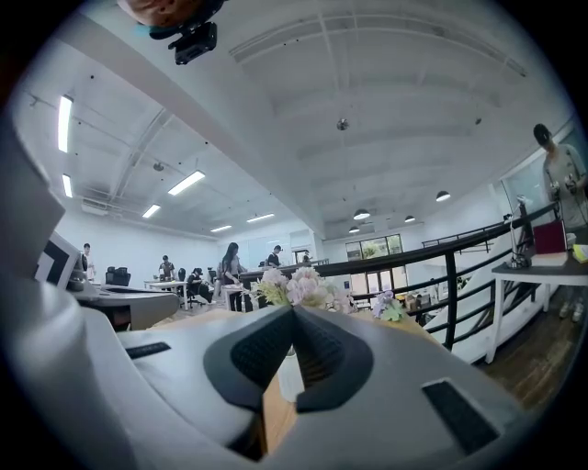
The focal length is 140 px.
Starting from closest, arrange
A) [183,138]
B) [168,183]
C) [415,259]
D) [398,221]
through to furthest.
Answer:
[415,259], [183,138], [168,183], [398,221]

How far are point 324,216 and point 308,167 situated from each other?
7.604ft

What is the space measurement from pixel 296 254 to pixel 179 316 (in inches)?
154.52

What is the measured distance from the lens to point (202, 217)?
5.314 m

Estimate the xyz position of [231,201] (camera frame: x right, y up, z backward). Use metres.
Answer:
(-2.145, 1.162, -4.549)

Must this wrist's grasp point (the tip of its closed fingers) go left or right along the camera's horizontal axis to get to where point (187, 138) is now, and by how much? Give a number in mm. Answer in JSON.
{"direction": "left", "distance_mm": 1920}

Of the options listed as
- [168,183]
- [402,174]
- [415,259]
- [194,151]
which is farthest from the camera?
[402,174]

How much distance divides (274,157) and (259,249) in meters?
4.145

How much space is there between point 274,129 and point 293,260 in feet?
13.314

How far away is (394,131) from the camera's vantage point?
2.229 m

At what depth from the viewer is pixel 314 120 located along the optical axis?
2.072 m

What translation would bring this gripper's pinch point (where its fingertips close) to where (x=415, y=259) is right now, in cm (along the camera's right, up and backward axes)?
(75.5, -9.8, -57.6)

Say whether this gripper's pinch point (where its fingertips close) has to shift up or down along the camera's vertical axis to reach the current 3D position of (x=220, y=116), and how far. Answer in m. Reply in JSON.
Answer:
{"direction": "up", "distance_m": 1.014}

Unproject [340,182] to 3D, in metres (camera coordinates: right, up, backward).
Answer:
(1.434, 1.609, -3.982)

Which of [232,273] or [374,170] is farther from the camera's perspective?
[374,170]

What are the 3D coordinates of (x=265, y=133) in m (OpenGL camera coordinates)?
(-0.364, 1.342, -1.586)

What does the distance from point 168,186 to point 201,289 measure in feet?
9.727

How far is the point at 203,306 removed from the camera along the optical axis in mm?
3130

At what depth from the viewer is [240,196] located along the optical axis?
4.386m

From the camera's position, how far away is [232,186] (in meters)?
3.757

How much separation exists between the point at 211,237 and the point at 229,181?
3.502 meters

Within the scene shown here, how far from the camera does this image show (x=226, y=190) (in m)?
3.862

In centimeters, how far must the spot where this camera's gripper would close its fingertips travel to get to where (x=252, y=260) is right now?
563.0

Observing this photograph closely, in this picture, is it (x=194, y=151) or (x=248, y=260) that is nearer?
(x=194, y=151)

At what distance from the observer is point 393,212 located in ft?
16.279

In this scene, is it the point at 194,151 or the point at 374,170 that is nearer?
the point at 194,151

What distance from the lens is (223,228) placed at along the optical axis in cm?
541.2
